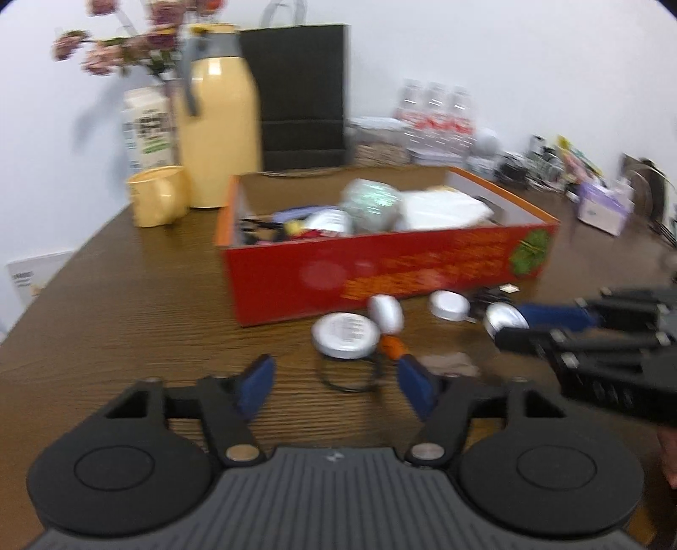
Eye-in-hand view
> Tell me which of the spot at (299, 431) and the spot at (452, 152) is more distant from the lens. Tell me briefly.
Farther: the spot at (452, 152)
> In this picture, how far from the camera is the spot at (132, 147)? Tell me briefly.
Looks like 470 millimeters.
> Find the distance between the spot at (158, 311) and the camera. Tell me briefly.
Close to 256 millimeters.
